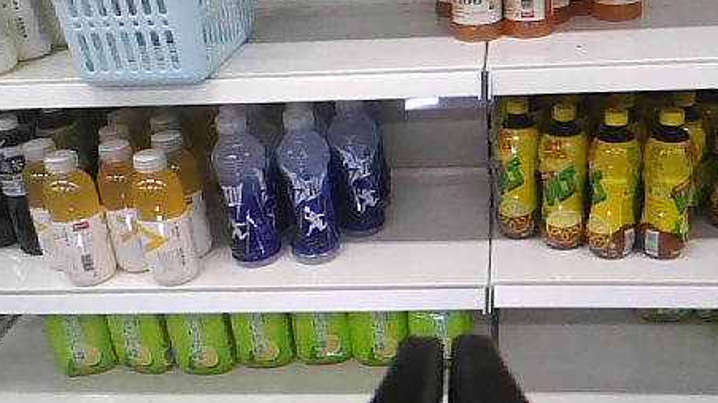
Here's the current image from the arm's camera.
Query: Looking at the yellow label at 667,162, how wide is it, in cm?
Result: Looks like 5.7 cm.
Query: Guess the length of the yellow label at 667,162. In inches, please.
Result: Around 4.6 in long.
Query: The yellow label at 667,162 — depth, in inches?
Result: Depth: 39.1 in.
